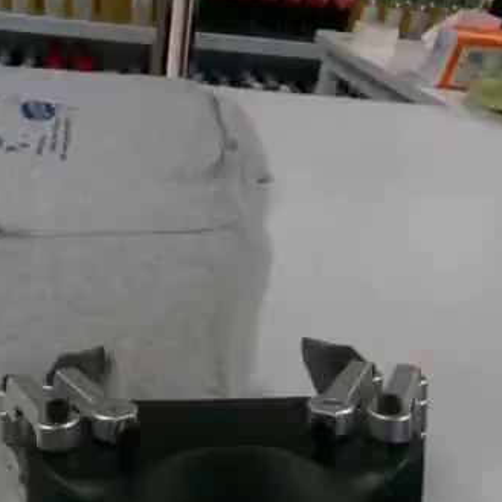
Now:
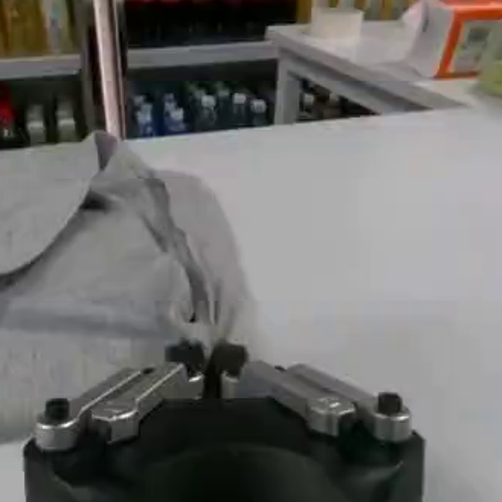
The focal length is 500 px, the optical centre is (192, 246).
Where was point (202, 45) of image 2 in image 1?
[259, 37]
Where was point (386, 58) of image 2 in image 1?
[406, 68]
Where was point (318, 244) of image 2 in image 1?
[303, 152]
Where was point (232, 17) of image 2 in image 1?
[289, 18]
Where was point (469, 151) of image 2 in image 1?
[432, 131]
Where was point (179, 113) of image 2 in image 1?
hidden
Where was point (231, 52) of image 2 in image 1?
[283, 48]
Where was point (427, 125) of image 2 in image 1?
[411, 112]
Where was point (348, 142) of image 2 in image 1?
[346, 110]
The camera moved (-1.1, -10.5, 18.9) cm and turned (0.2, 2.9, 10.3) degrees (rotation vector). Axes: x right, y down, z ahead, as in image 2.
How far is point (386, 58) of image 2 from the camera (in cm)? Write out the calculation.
Same point in image 1: (406, 68)
Lens distortion: small
Corrected for the turn = (406, 68) rotated by (-0.2, -2.9, -10.3) degrees = (342, 41)
Disparity in x = 342 - 386 = -44 px
Pixels from centre = 342 - 192 = 150 px
Depth = (focal length × move right - pixels from centre × move ahead) / disparity = (500 × (-1.1) - 150 × 18.9) / (-44) = (-550 - 2835) / (-44) = -3385 / (-44) = 76.9 cm
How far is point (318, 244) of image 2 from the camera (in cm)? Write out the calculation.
Same point in image 1: (303, 152)
Lens distortion: small
Corrected for the turn = (303, 152) rotated by (-0.2, -2.9, -10.3) degrees = (259, 139)
Disparity in y = 139 - 244 = -105 px
Pixels from centre = 139 - 246 = -107 px
Depth = (focal length × move down - pixels from centre × move ahead) / disparity = (500 × (-10.5) - (-107) × 18.9) / (-105) = (-5250 - (-2022.3)) / (-105) = -3227.7 / (-105) = 30.7 cm
